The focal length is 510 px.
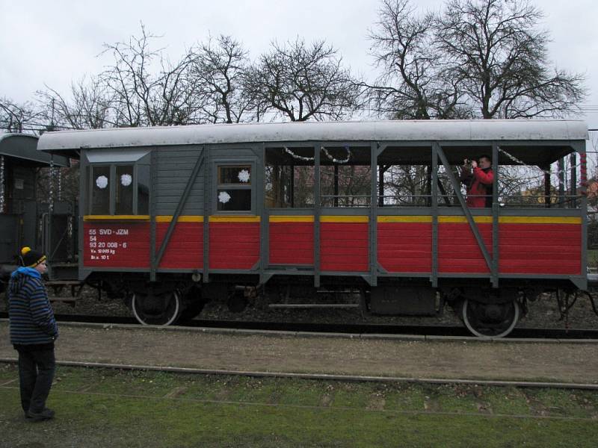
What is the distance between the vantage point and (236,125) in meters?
8.49

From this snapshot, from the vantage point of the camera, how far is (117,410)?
481cm

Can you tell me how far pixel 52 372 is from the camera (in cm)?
470

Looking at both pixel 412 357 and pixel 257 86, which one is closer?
pixel 412 357

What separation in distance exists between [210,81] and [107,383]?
48.9 feet

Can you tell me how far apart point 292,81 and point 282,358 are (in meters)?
14.2

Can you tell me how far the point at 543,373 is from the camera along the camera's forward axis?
600 cm

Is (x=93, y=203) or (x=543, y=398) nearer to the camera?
(x=543, y=398)

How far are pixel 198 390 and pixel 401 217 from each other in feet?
13.6

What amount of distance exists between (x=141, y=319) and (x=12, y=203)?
178 inches

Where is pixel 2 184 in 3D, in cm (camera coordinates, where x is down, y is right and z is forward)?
(-83, -614, 1059)

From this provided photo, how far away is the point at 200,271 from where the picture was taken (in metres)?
8.60

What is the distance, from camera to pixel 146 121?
58.3ft

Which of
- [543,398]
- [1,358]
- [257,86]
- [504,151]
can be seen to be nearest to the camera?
[543,398]

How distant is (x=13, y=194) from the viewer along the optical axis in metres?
11.2

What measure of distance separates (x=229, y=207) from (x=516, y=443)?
5715 millimetres

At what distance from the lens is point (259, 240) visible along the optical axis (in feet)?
27.5

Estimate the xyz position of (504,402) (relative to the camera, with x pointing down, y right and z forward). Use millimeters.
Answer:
(1811, 2083, 5164)

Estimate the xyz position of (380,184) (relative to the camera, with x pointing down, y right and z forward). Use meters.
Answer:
(-0.71, 1.44, 9.01)

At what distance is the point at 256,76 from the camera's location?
753 inches

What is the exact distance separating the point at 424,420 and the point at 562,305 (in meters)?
5.72

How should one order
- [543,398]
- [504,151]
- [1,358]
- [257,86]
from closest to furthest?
1. [543,398]
2. [1,358]
3. [504,151]
4. [257,86]

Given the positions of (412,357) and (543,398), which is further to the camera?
(412,357)
